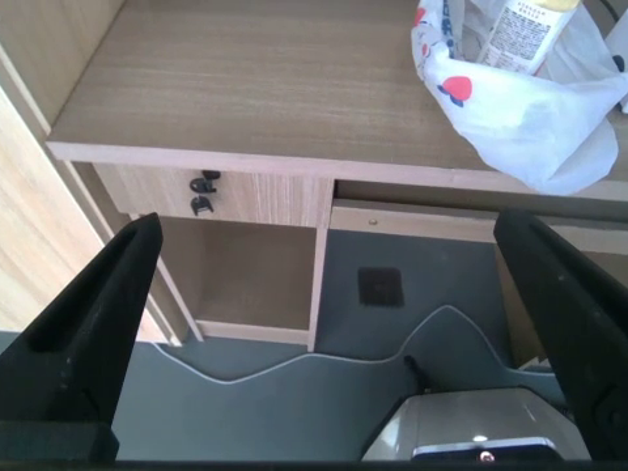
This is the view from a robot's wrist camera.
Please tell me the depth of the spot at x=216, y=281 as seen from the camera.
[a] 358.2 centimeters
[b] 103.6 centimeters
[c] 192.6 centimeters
b
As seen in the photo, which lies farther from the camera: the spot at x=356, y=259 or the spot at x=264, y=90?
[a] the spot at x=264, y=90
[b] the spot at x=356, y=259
b
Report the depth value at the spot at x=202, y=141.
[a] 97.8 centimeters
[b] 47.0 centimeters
b
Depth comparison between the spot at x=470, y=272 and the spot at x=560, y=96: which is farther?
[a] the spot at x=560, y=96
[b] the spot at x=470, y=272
b
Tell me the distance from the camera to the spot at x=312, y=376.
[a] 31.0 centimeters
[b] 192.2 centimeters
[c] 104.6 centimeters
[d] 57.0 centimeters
c
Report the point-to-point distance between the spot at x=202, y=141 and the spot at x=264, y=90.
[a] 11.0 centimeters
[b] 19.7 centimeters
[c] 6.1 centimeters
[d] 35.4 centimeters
a
